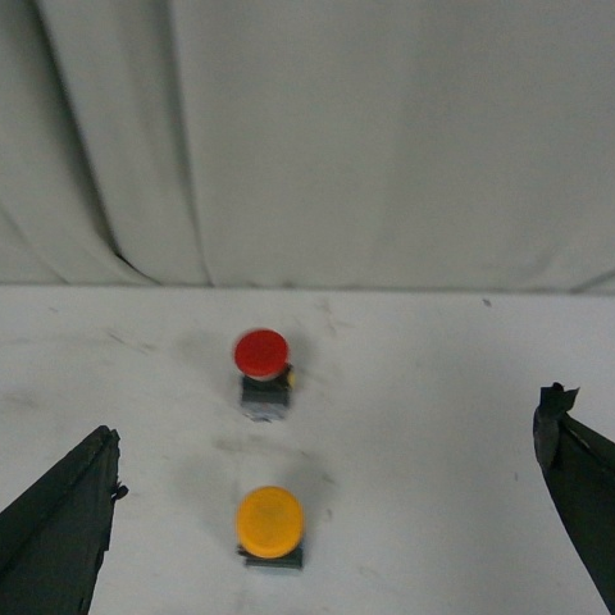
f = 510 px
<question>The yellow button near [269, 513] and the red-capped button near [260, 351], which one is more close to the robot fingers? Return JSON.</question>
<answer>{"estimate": "yellow button"}</answer>
